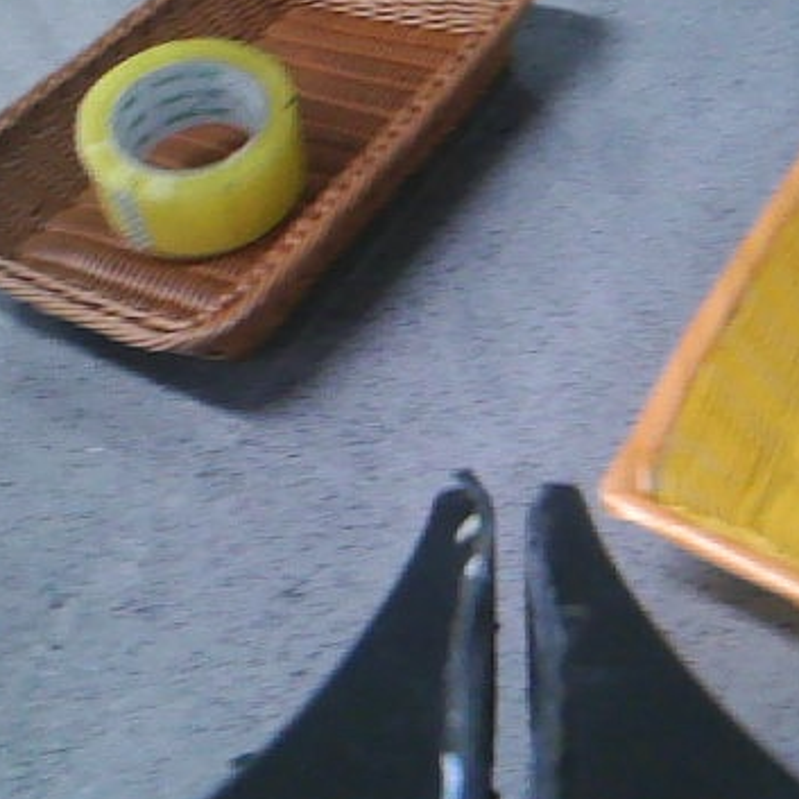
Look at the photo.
Can you tell whether the tape at pixel (213, 209) is broader than 9 centimeters?
A. Yes
B. No
A

In terms of depth, which comes first from the camera: the brown wicker basket at pixel (388, 16) or the tape at pixel (213, 209)?
A. the tape
B. the brown wicker basket
A

